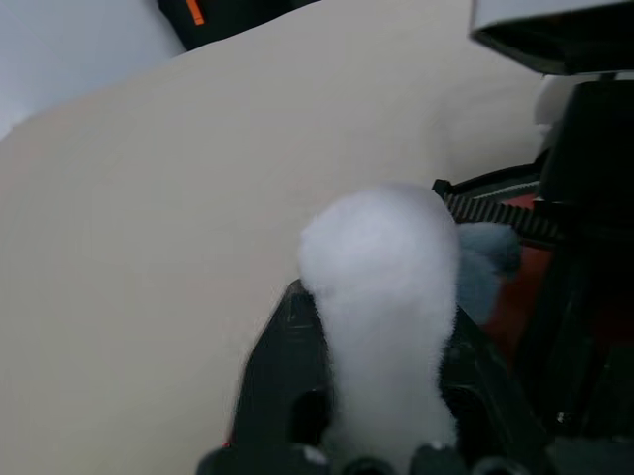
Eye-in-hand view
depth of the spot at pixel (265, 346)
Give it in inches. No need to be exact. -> I'd say 3 in.
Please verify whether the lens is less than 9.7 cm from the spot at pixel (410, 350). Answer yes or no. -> yes
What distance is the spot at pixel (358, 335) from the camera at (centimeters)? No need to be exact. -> Looks like 6 cm.
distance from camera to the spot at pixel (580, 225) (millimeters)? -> I'd say 98 mm.
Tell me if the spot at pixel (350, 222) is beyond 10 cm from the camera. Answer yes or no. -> no
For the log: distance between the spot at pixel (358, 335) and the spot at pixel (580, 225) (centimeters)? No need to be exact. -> I get 7 cm.
